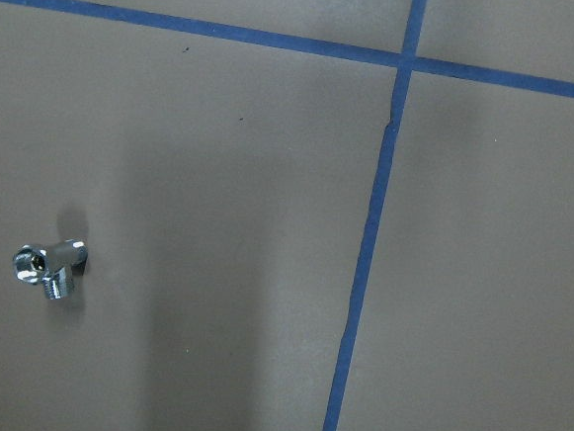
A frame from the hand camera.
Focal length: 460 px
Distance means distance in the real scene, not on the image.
Point (36, 275) and point (80, 136) sit about 11.0 centimeters from each other.
The distance between the lens and point (330, 248) is 34.1 centimeters.
The camera sees point (299, 416) at a depth of 35.0 centimeters.
Along the camera's viewing axis, point (395, 140) is 33.3 centimeters out.
In the depth comparison of point (36, 275) and point (80, 136), the closer one is point (36, 275).
Point (477, 107) is at a depth of 32.9 centimeters.
The z-distance from the camera to point (557, 122) is 32.7 centimeters.
distance from point (330, 248) to point (477, 107) is roughly 14.6 centimeters
